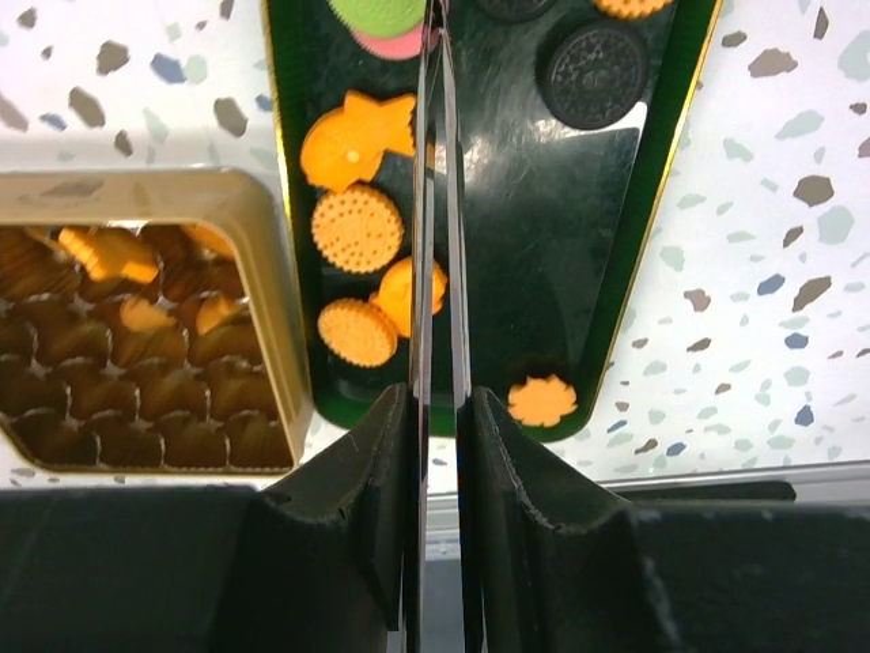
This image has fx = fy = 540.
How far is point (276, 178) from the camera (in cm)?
28.0
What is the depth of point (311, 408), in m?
0.355
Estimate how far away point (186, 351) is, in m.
0.291
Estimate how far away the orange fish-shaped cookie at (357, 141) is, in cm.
24.3
